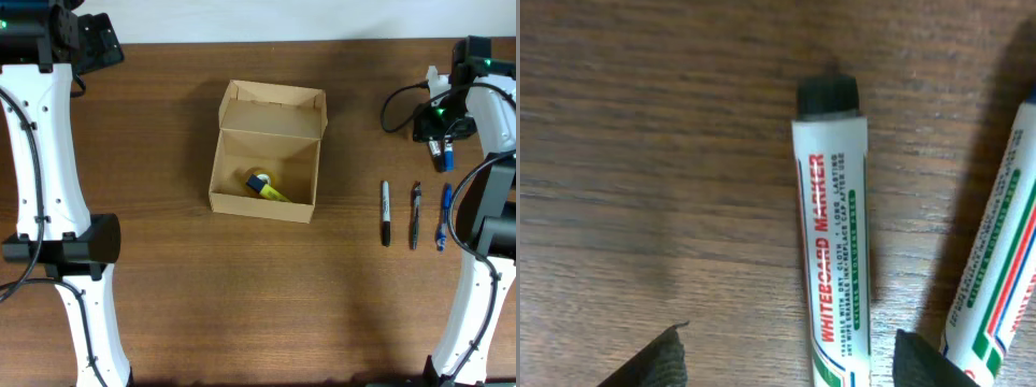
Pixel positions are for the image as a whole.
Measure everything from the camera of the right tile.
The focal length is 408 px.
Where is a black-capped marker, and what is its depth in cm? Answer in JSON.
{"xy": [830, 231], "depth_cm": 8.8}
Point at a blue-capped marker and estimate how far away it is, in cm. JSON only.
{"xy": [1027, 231], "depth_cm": 8.6}
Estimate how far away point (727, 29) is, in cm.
9.1
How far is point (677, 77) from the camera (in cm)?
9.4
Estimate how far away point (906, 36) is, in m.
0.09
